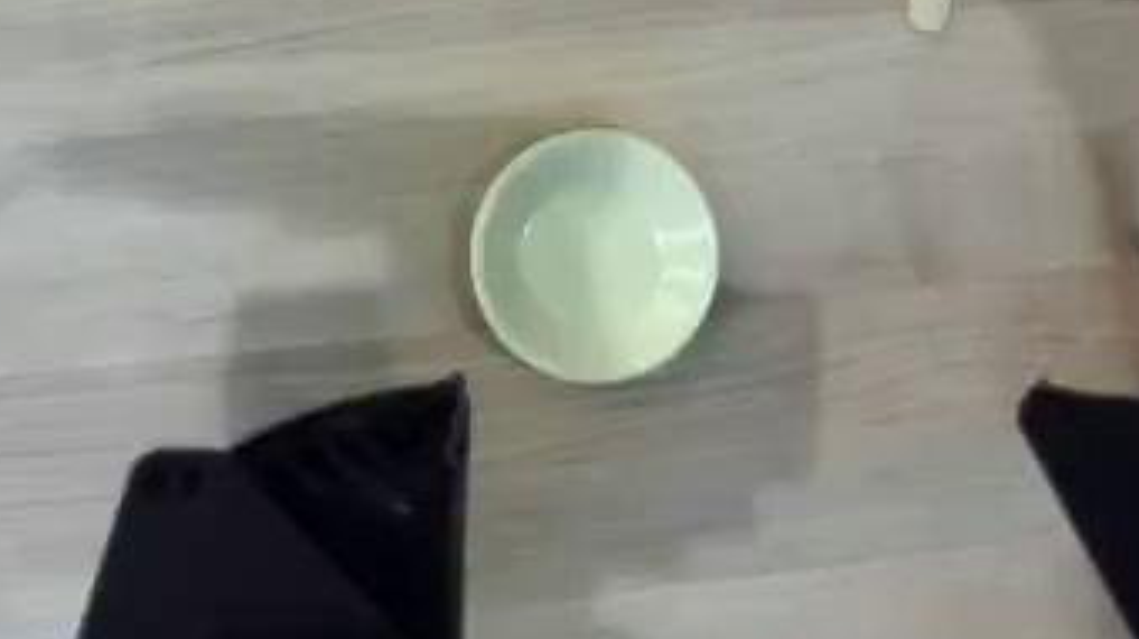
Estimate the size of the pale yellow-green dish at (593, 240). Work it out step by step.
Real span ≈ 8.0 cm
Edge pixels: (594, 129), (594, 381)
Span in the image = 381 - 129 = 252 px
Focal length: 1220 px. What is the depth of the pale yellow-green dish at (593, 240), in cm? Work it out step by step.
Distance from the camera = focal length * real span / span in the image = 1220 * 8.0 / 252 = 38.7 cm
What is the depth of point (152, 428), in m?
0.383
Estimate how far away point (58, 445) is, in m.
0.379
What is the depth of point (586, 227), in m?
0.392
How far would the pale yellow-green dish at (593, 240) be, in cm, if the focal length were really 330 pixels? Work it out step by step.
Distance from the camera = focal length * real span / span in the image = 330 * 8.0 / 252 = 10.5 cm
